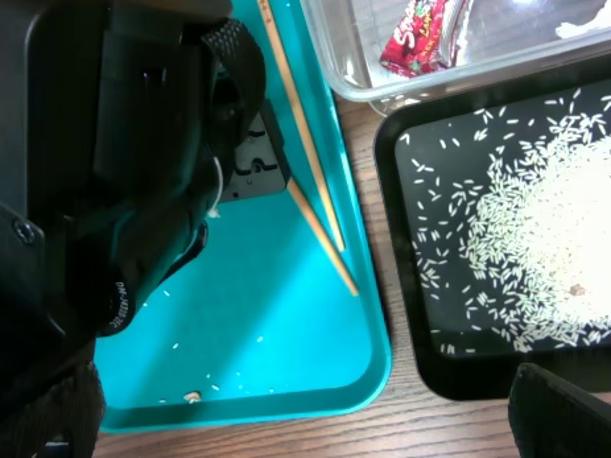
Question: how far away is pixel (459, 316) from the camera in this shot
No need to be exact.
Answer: Approximately 29 centimetres.

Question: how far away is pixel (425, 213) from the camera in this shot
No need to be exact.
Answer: Approximately 29 centimetres.

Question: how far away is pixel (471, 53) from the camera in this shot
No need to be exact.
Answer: Approximately 26 centimetres.

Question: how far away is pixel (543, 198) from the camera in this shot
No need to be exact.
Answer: Approximately 27 centimetres.

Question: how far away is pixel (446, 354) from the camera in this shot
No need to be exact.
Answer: Approximately 30 centimetres.

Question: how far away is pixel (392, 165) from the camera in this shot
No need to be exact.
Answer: Approximately 29 centimetres.

